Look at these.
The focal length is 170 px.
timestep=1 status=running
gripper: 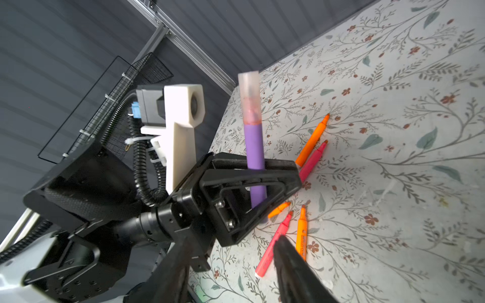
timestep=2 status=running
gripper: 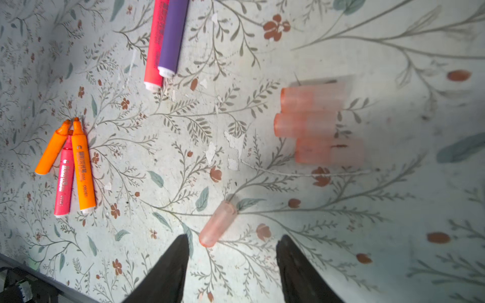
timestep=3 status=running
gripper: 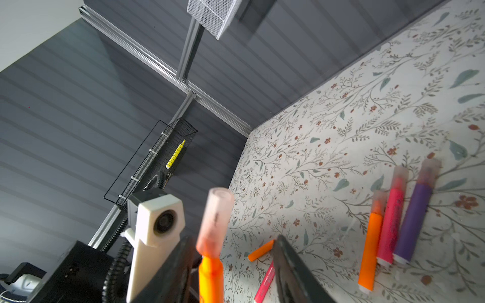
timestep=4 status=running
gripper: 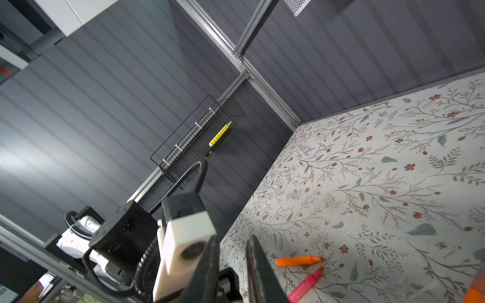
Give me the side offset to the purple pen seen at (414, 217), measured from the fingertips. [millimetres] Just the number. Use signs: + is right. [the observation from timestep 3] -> 228
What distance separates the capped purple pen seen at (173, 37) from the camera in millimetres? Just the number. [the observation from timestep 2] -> 154
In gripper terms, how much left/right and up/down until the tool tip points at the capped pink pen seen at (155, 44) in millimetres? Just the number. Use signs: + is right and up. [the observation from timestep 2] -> (-72, 97)
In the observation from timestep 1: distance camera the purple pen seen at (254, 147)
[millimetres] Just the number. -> 137
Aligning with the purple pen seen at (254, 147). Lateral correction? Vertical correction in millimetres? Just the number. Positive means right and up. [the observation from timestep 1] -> (18, 26)
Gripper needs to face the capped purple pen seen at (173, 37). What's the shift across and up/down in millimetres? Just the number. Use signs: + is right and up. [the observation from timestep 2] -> (-52, 102)
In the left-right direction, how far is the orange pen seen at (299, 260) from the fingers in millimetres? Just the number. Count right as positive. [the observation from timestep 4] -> 147
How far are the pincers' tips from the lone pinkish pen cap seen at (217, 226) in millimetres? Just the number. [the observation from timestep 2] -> 41
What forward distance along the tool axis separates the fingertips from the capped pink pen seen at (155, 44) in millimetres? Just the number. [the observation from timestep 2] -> 124
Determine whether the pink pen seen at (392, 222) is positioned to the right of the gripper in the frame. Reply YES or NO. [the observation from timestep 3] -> YES
